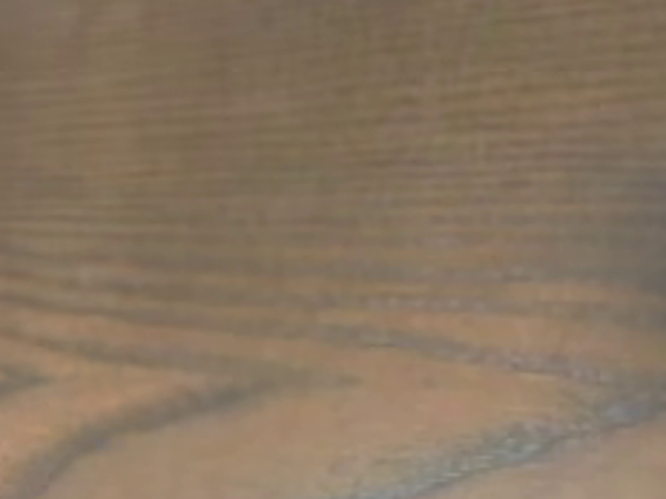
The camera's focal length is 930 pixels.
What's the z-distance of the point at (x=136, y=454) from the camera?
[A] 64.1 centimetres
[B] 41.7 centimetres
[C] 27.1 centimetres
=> C
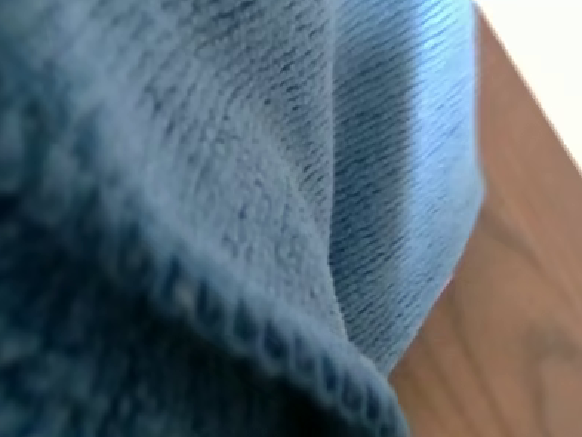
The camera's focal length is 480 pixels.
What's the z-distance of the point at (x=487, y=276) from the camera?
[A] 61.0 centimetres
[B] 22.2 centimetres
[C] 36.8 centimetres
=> B
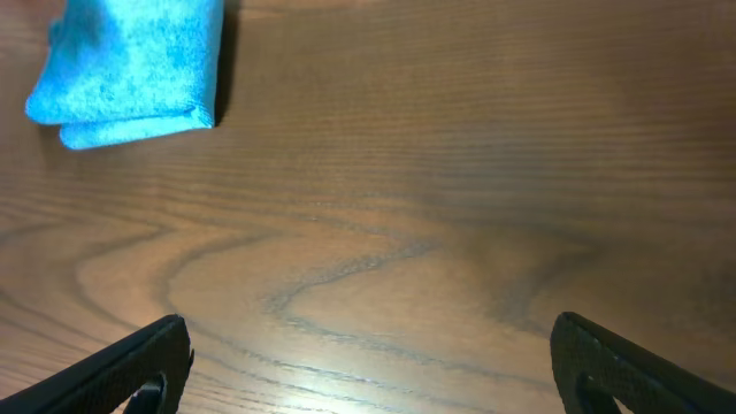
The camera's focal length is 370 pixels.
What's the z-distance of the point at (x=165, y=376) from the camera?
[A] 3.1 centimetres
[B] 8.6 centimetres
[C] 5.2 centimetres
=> B
